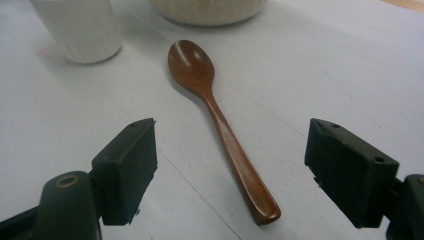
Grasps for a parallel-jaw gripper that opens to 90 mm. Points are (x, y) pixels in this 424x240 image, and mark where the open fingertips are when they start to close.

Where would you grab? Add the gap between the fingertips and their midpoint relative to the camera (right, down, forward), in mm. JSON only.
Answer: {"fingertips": [[187, 119], [236, 97]], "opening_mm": 49, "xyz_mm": [1, -10, 191]}

